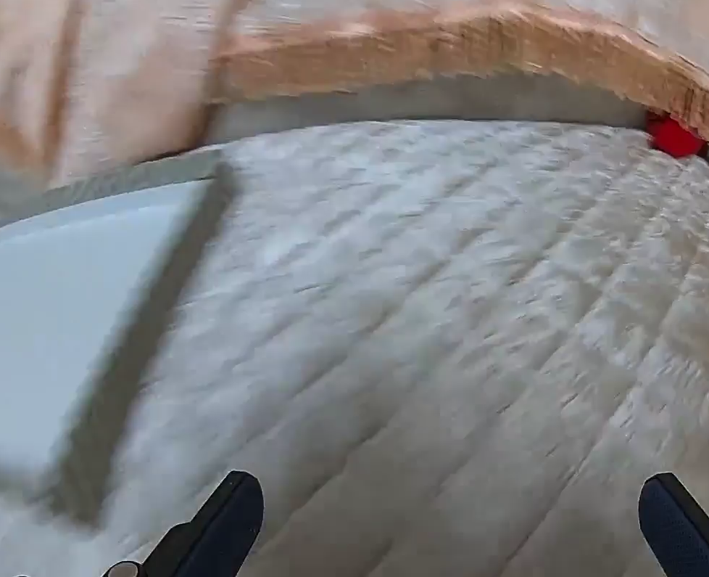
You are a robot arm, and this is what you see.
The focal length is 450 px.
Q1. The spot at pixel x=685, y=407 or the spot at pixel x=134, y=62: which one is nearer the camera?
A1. spot at pixel x=685, y=407

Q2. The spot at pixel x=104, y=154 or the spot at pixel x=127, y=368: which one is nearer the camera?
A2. spot at pixel x=127, y=368

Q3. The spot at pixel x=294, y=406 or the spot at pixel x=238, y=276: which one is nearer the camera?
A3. spot at pixel x=294, y=406

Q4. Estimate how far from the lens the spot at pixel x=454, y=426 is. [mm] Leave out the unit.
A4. 154

